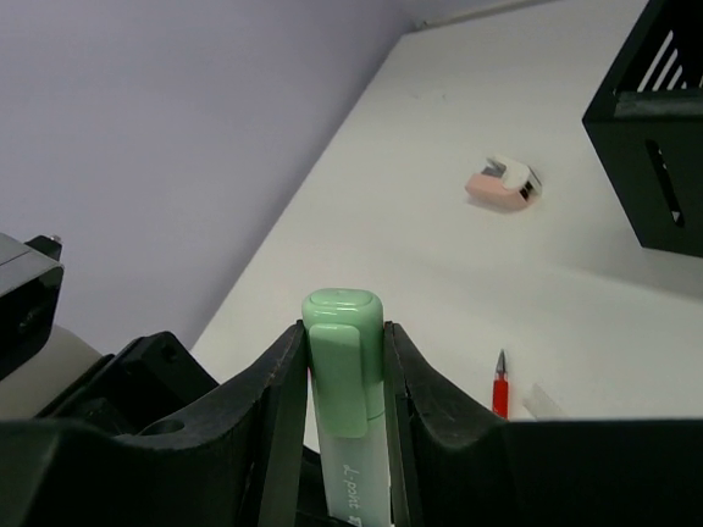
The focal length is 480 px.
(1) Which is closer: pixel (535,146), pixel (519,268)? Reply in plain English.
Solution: Pixel (519,268).
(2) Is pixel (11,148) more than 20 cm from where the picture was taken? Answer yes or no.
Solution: yes
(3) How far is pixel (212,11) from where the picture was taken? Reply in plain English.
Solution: About 60.7 cm from the camera.
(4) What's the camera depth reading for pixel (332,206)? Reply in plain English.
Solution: Roughly 61.4 cm.
